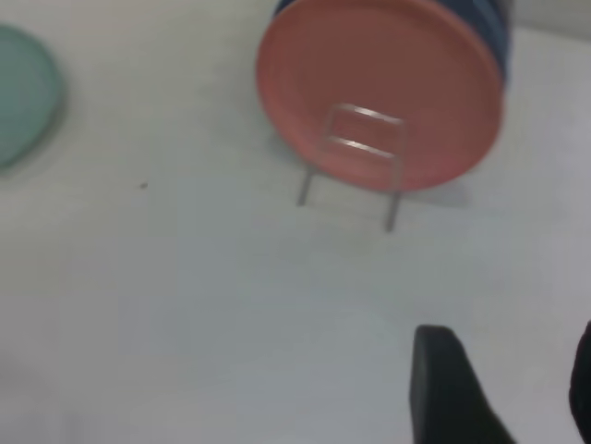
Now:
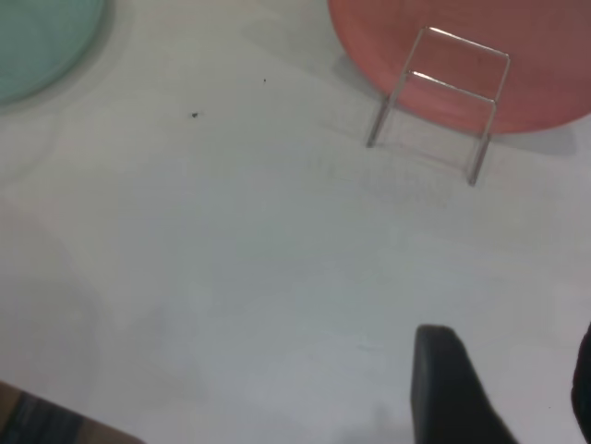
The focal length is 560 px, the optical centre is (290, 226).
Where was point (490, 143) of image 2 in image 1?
[401, 199]
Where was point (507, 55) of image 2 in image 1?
[404, 124]
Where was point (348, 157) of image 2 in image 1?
[282, 216]
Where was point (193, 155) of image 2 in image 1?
[143, 222]
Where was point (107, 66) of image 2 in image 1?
[61, 150]
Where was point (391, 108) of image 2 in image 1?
[315, 175]
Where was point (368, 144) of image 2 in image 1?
[299, 204]
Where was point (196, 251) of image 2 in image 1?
[148, 306]
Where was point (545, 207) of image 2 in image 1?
[450, 248]
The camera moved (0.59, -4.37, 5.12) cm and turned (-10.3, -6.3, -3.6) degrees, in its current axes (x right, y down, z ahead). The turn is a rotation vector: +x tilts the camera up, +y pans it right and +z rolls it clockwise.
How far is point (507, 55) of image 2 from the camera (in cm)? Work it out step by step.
Same point in image 1: (404, 124)
Lens distortion: small
Without the rotation = (404, 124) rotated by (10.3, 6.3, 3.6) degrees = (488, 20)
Shift in y = 20 - 55 = -35 px
Pixels from centre = 20 - 226 = -206 px
Depth = (focal length · move down - pixels from centre · move ahead) / shift = (560 · (-4.37) - (-206) · 5.12) / (-35) = (-2447.2 - (-1054.72)) / (-35) = -1392.48 / (-35) = 39.8 cm
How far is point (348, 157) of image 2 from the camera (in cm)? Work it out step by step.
Same point in image 1: (282, 216)
Lens distortion: small
Without the rotation = (282, 216) rotated by (10.3, 6.3, 3.6) degrees = (348, 115)
Shift in y = 115 - 157 = -42 px
Pixels from centre = 115 - 226 = -111 px
Depth = (focal length · move down - pixels from centre · move ahead) / shift = (560 · (-4.37) - (-111) · 5.12) / (-42) = (-2447.2 - (-568.32)) / (-42) = -1878.88 / (-42) = 44.7 cm
